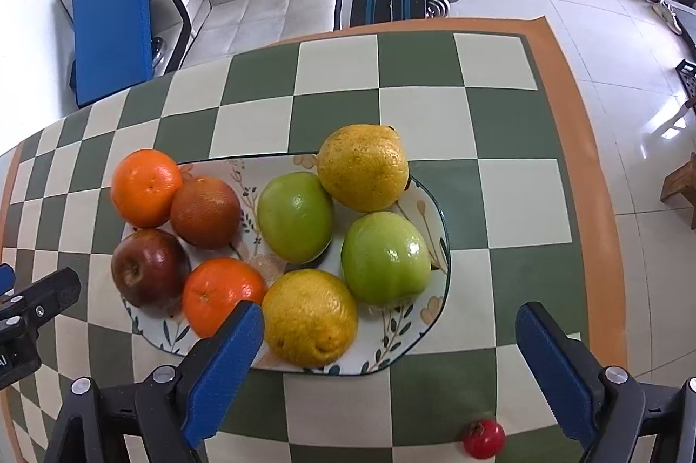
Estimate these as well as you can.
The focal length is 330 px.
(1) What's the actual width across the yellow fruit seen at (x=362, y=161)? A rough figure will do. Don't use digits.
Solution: Five centimetres.
